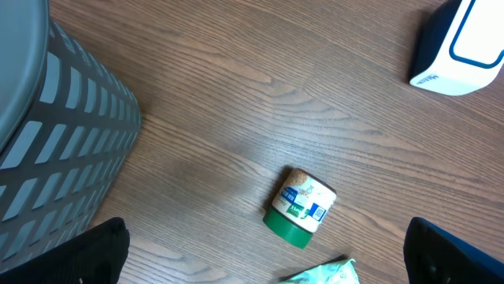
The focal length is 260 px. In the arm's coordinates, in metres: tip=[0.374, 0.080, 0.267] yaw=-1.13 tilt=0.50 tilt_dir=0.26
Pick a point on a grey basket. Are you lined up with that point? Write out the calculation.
Grey basket: pixel (71, 125)
Where the gripper would land: (233, 171)
Error right in the picture ≈ -0.107 m
Error up in the picture ≈ 0.046 m
Picture right, in the arm's axes = (cos(yaw), sin(yaw)) = (cos(-1.13), sin(-1.13)) = (0.427, -0.904)
Picture up, in the arm's axes = (-sin(yaw), cos(yaw)) = (0.904, 0.427)
Move = error right × picture right + error up × picture up = -0.107 × (0.427, -0.904) + 0.046 × (0.904, 0.427) = (-0.004, 0.116) m
Target = tip + move = (0.374, 0.080) + (-0.004, 0.116) = (0.370, 0.196) m
Length of the move = √((-0.004)² + 0.116²) = 0.116 m
Lined up (within 0.02 m)? 0.116 ≥ 0.02, so no
